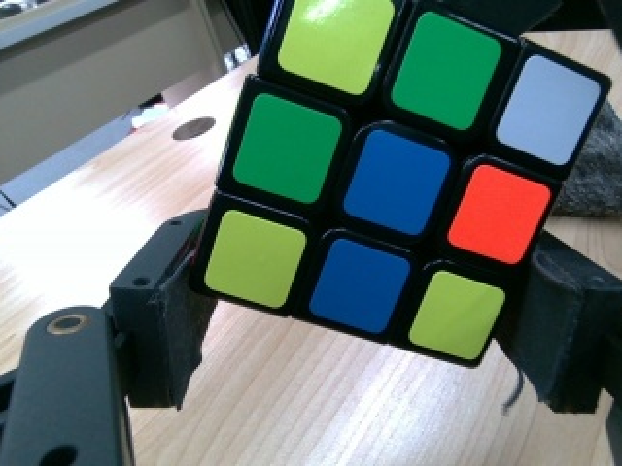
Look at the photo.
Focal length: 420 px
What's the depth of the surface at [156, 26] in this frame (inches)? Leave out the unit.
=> 62.6
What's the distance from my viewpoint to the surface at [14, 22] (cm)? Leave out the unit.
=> 121.7
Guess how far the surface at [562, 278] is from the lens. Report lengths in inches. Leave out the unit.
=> 2.9
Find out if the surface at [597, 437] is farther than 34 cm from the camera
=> No
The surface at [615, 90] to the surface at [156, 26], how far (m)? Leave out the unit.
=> 1.663
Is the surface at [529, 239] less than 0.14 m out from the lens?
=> Yes
